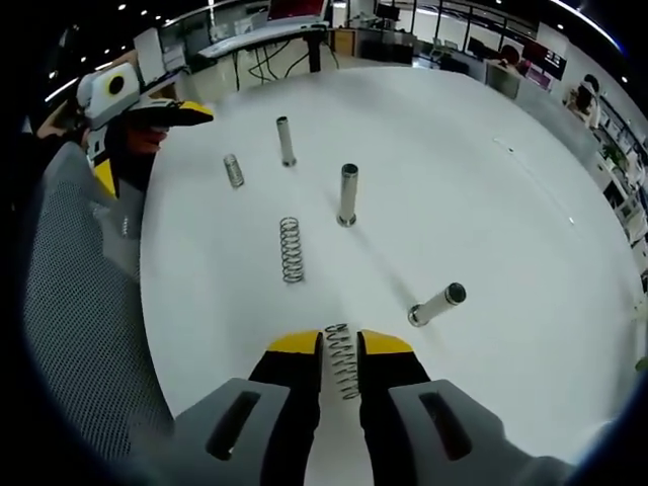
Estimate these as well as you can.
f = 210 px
Prompt: Which one's nearer, the white table located at (486, 182) or the gripped spring located at (343, 360)?
Response: gripped spring

Prompt: Which one's nearer, the spot at (151, 219) or the spot at (351, 187)?
Response: spot at (351, 187)

Prompt: Which one's nearer, the spot at (348, 207) or the spot at (287, 168)?
Response: spot at (348, 207)

